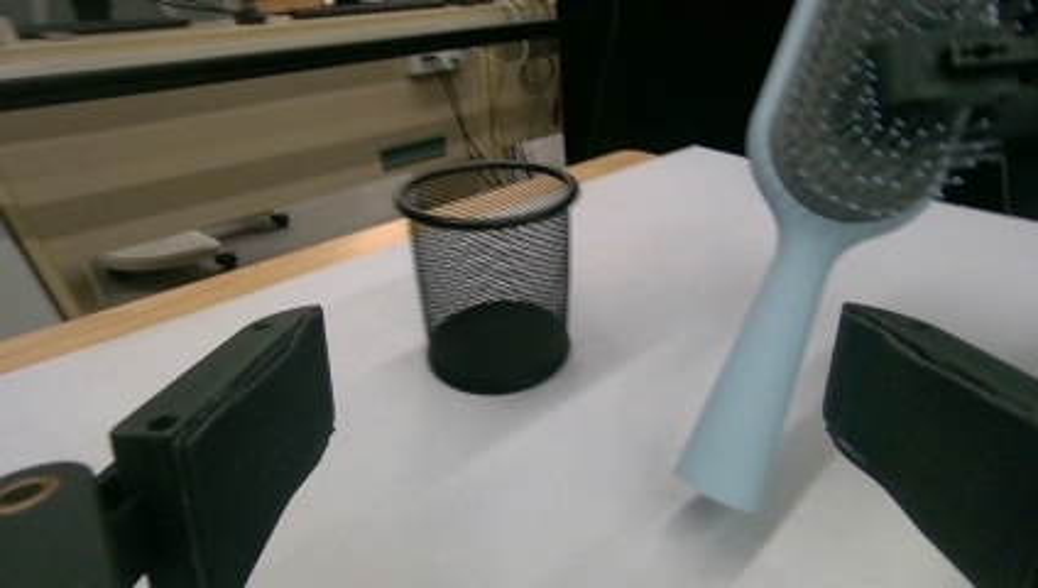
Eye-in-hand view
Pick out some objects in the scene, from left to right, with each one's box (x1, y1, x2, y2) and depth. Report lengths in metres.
- black mesh pen holder: [397, 162, 578, 394]; 0.236 m
- white power outlet: [406, 49, 465, 76]; 1.431 m

